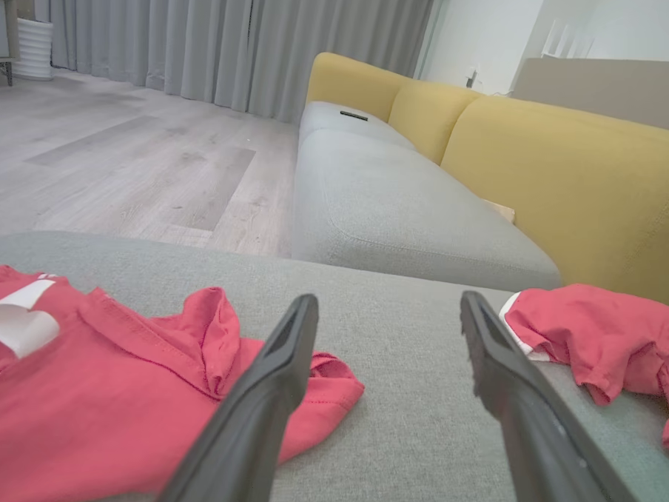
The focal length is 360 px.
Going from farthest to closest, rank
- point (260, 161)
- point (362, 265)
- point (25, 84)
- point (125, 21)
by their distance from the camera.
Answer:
point (125, 21) → point (25, 84) → point (260, 161) → point (362, 265)

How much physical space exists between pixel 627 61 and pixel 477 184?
0.619 m

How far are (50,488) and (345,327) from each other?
0.699 ft

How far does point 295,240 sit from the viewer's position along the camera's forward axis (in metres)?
0.892

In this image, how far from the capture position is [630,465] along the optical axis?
0.765 feet

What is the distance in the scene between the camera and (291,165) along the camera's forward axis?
227.3 centimetres

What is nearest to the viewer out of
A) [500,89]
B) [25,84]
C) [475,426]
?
[475,426]

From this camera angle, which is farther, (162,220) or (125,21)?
(125,21)

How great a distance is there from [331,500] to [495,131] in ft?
4.419

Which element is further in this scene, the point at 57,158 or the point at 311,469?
the point at 57,158

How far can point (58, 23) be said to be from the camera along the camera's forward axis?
3.216 m

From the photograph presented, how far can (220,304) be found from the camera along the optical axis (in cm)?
27.3

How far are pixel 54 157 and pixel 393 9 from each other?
3.020m

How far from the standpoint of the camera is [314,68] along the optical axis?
2769mm

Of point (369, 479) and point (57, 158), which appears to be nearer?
point (369, 479)

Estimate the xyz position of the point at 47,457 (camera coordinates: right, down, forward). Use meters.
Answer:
(-0.131, 0.095, 0.172)

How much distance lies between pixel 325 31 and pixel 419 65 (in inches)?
35.67

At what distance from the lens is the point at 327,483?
0.642 feet

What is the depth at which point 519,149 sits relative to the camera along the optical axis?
3.567ft

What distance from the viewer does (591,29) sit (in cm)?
162.2

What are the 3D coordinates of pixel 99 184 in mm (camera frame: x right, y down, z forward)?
(-836, -235, 1416)

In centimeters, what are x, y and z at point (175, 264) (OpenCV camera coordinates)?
(-15.7, 1.4, 38.4)

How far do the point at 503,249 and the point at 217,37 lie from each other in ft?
11.433
